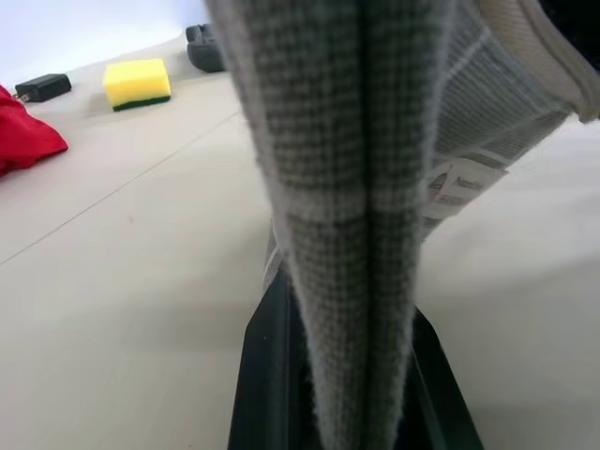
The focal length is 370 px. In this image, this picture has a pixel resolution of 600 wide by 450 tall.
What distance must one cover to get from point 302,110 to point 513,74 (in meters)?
0.054

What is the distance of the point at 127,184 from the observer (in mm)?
243

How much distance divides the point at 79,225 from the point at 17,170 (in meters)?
0.130

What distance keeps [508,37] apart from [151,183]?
220mm

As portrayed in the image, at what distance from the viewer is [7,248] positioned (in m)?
0.196

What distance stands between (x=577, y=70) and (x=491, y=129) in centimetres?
1.8

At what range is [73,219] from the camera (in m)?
0.214

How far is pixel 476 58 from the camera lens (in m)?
0.069

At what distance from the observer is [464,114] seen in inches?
2.95

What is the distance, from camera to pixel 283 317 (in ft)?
0.218

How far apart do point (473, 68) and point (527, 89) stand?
1.3 cm

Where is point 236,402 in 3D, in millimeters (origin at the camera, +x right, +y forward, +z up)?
(-10, 59, -29)

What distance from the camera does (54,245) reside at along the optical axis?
0.195m

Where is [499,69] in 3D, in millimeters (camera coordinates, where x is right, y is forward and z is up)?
(39, 70, 30)

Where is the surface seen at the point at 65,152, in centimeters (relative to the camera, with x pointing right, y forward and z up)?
(-19.6, 30.5, 6.2)

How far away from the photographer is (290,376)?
0.194 ft

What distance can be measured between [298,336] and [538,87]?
0.067m

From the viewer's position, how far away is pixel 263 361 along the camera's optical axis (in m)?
0.061
